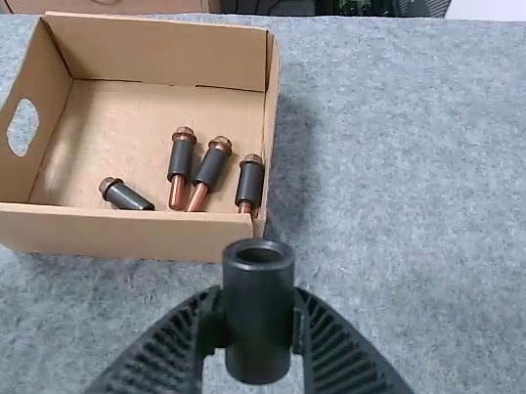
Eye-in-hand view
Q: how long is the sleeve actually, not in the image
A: 4.4 centimetres
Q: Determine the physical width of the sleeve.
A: 2.0 centimetres
